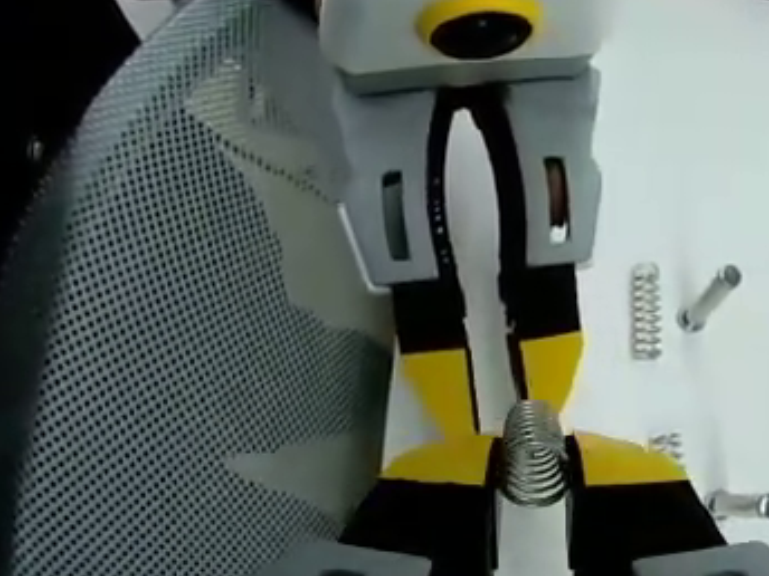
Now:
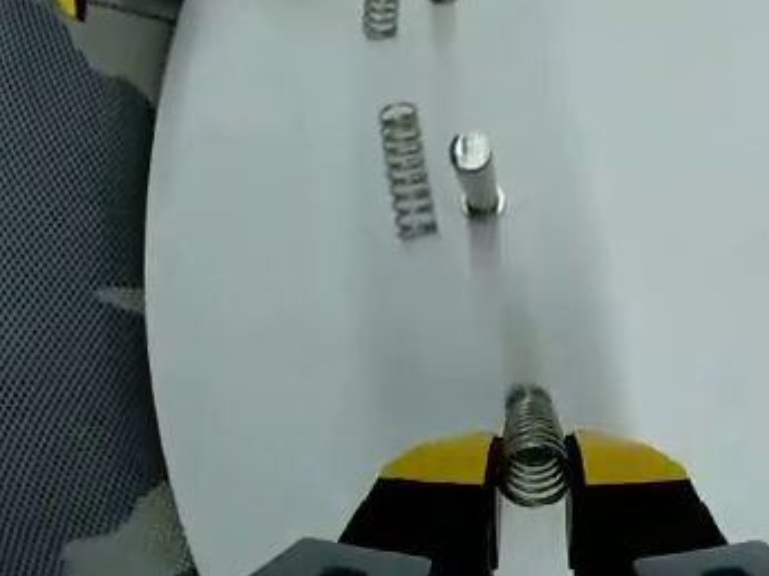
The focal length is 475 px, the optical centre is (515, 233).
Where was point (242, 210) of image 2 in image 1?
hidden
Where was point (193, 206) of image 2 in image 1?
hidden
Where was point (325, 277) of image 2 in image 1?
hidden
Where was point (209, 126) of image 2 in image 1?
hidden
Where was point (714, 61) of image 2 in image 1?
out of view
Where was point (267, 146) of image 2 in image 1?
hidden
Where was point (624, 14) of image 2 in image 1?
out of view
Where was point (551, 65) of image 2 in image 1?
out of view
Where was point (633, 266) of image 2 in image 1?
out of view
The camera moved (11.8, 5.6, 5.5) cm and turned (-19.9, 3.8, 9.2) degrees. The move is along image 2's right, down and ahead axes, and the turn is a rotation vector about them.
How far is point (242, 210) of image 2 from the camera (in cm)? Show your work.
Match in image 1: hidden, so can't triangulate
Depth by eye ~ 18.2 cm
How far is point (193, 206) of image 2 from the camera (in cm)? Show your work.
Match in image 1: hidden, so can't triangulate
Depth by eye ~ 18.3 cm
